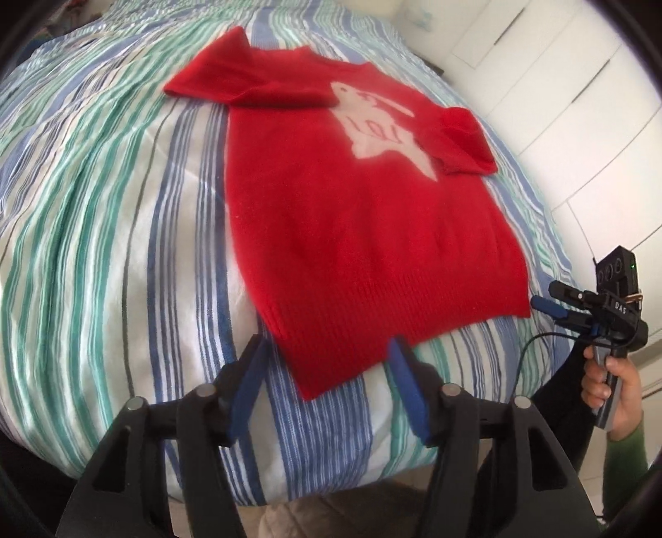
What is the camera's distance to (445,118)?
355 mm

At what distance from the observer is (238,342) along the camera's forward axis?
0.12m

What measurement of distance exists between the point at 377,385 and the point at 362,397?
0.038 ft

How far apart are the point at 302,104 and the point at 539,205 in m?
0.59

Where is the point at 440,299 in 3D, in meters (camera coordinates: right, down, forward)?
(0.083, 0.019, 0.176)

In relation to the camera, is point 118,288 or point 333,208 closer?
point 118,288

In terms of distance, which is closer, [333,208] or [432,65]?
[333,208]

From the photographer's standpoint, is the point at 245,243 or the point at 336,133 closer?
the point at 245,243

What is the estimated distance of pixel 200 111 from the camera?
0.18 m

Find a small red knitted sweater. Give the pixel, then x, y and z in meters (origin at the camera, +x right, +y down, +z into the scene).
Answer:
(355, 215), at (0.020, -0.041, 0.179)

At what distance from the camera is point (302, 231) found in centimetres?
15.6

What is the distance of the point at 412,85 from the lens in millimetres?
432

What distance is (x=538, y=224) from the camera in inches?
15.65

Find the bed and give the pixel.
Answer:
[103,206]

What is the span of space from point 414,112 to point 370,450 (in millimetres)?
439

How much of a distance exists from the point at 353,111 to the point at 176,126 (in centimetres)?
20.5

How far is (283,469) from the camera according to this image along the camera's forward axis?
0.332ft

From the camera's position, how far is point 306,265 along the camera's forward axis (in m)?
0.15

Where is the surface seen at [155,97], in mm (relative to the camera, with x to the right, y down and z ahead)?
(-173, -177, 167)
